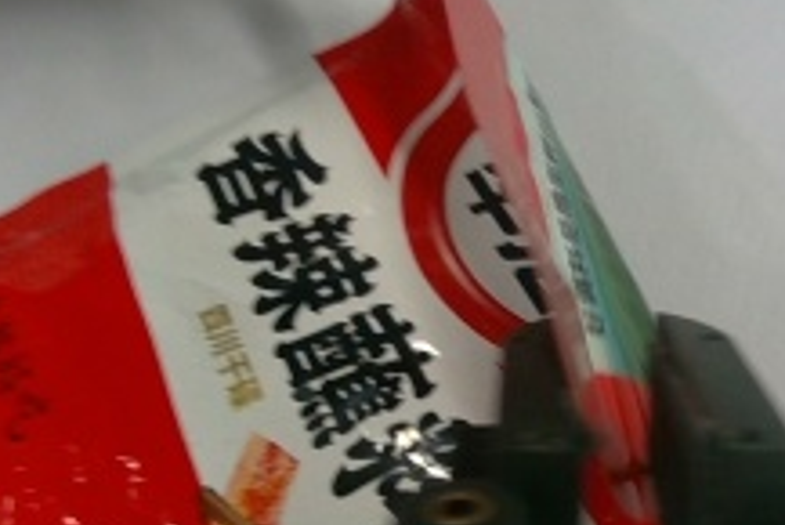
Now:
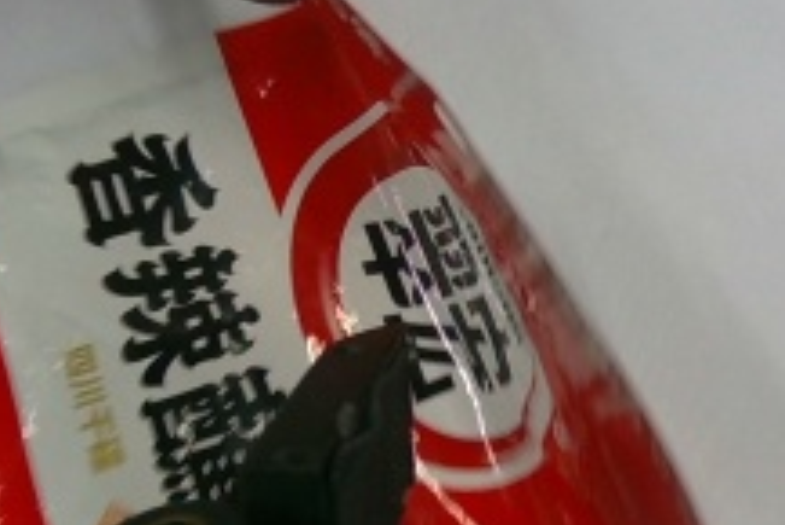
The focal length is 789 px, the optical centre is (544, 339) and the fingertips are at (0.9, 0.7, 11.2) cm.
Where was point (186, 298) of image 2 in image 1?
[308, 257]
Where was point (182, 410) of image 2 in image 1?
[313, 348]
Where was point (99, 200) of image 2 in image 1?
[225, 191]
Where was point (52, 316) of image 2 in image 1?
[188, 285]
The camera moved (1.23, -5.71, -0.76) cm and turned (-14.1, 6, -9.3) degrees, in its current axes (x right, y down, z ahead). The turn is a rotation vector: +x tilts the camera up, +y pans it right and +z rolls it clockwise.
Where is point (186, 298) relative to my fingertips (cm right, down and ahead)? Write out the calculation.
Match in image 1: (308, 257)
Lens distortion: small
Without the rotation = (308, 257) rotated by (14.1, -6, 9.3) degrees = (231, -5)
Disparity in y = -5 − 298 = -303 px
Pixels from centre = -5 − 339 = -344 px
Depth = (focal length × move down − pixels from centre × move ahead) ÷ disparity = (789 × (-5.71) − (-344) × (-0.76)) ÷ (-303) = (-4505.19 − 261.44) ÷ (-303) = -4766.63 ÷ (-303) = 15.7 cm
Right of the camera = (x − centre x) × depth ÷ focal length = (186 − 544) × 15.7 ÷ 789 = -7.1 cm
Down from the camera = (y − centre y) × depth ÷ focal length = (298 − 339) × 15.7 ÷ 789 = -0.8 cm
From the fingertips = (right, down, depth) − fingertips = (-7.1, -0.8, 15.7) − (0.9, 0.7, 11.2) = (-8.0, -1.5, 4.5) cm
Would the fingertips close on that exact spot? no
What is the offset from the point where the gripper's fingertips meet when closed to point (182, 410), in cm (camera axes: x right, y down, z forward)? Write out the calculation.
Match in image 1: (313, 348)
Lens distortion: small
Without the rotation = (313, 348) rotated by (14.1, -6, 9.3) degrees = (228, 100)
Disparity in y = 100 − 410 = -310 px
Pixels from centre = 100 − 339 = -239 px
Depth = (focal length × move down − pixels from centre × move ahead) ÷ disparity = (789 × (-5.71) − (-239) × (-0.76)) ÷ (-310) = (-4505.19 − 181.64) ÷ (-310) = -4686.83 ÷ (-310) = 15.1 cm
Right of the camera = (x − centre x) × depth ÷ focal length = (182 − 544) × 15.1 ÷ 789 = -6.9 cm
Down from the camera = (y − centre y) × depth ÷ focal length = (410 − 339) × 15.1 ÷ 789 = 1.4 cm
From the fingertips = (right, down, depth) − fingertips = (-6.9, 1.4, 15.1) − (0.9, 0.7, 11.2) = (-7.8, 0.7, 3.9) cm
Would the fingertips close on that exact spot? no
